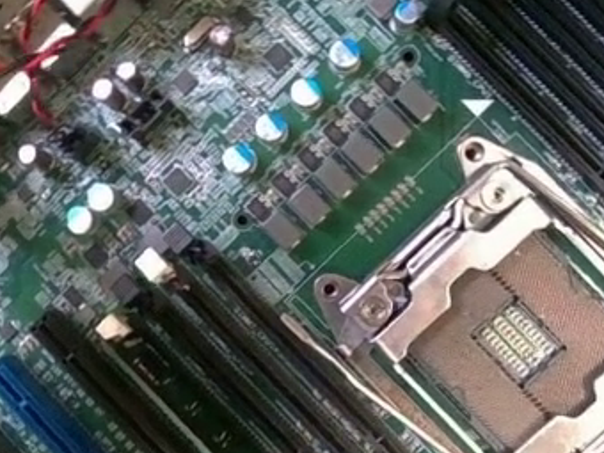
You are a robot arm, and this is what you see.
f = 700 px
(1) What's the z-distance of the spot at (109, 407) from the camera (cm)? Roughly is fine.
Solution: 19
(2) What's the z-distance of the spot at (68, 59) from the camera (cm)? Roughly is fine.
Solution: 20
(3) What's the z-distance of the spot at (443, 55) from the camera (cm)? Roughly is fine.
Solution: 20
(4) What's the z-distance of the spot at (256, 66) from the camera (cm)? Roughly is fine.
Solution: 21
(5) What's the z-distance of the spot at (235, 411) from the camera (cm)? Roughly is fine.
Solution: 20
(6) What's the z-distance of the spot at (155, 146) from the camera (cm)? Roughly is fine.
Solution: 21
